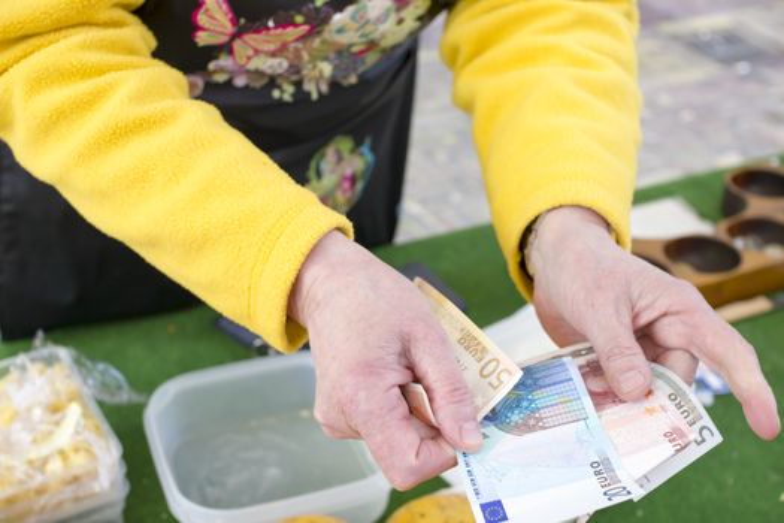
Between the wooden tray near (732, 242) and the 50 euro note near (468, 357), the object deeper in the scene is the wooden tray.
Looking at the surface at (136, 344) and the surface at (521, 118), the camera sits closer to the surface at (521, 118).
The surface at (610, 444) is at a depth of 0.820 metres.
